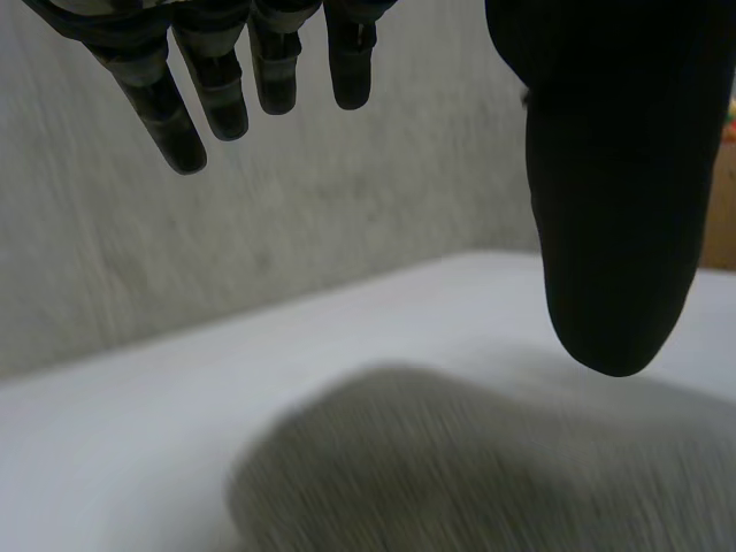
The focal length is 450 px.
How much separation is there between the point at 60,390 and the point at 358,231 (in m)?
0.460

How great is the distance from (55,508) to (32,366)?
0.315 metres

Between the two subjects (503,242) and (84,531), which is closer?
(84,531)

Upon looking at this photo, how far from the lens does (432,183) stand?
2.725 ft

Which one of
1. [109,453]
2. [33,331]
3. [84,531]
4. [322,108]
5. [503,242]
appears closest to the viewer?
[84,531]

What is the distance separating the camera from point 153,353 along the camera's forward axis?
54.7 cm

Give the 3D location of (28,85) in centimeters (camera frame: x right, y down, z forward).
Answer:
(-37.2, -21.2, 48.9)

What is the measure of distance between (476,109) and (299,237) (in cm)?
44.8

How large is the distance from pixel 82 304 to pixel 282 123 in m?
0.357

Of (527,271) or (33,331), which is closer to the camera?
(33,331)

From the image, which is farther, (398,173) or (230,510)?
(398,173)

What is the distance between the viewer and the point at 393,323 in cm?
55.0

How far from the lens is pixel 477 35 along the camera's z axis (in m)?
0.850

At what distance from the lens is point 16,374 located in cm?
51.3

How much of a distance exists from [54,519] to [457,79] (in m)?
0.841

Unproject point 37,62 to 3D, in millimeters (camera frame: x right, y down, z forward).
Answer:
(-364, -238, 491)

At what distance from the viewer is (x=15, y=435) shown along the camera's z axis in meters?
0.382

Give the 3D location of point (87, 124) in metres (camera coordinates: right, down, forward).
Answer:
(-0.329, -0.182, 0.524)

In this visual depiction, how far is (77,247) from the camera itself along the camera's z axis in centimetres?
53.2

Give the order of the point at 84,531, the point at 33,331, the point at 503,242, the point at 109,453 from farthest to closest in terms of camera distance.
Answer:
1. the point at 503,242
2. the point at 33,331
3. the point at 109,453
4. the point at 84,531

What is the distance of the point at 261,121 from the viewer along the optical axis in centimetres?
63.7

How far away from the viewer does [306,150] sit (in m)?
0.681

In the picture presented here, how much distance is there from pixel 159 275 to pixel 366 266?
0.325m
